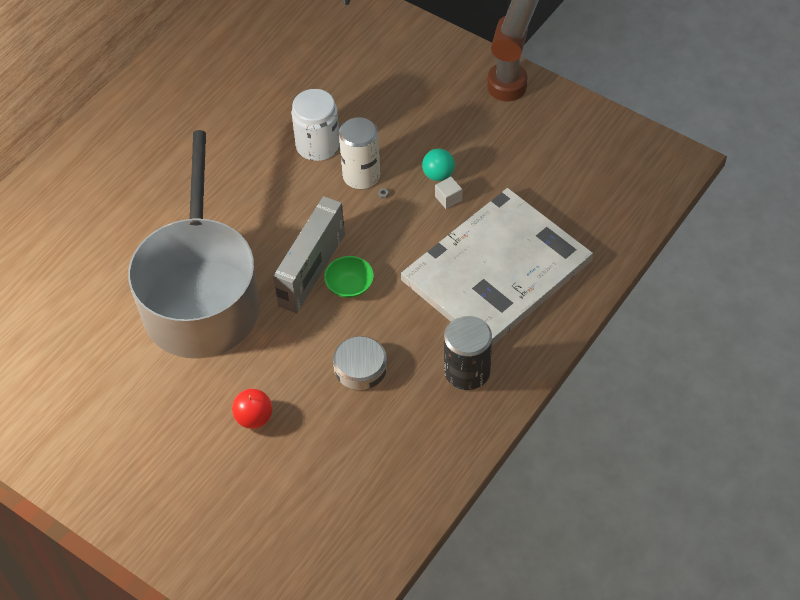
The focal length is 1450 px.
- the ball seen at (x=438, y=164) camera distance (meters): 2.49
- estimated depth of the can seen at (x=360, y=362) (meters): 2.29
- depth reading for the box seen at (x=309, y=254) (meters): 2.35
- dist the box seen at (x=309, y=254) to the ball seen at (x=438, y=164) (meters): 0.30
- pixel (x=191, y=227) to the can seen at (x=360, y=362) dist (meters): 0.36
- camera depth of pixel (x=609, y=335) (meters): 3.43
